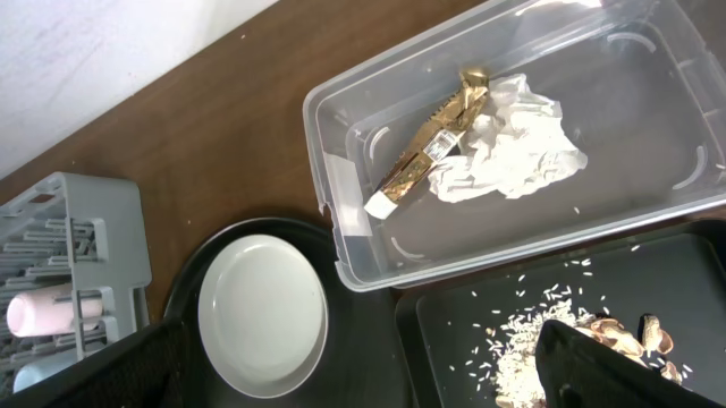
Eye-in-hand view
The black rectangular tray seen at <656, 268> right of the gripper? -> yes
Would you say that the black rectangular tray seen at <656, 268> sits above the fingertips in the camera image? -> yes
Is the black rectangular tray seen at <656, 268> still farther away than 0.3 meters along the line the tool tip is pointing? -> no
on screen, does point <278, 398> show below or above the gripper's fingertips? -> below
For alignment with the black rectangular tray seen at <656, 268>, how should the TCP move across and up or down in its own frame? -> right: 0.242 meters / down: 0.101 meters
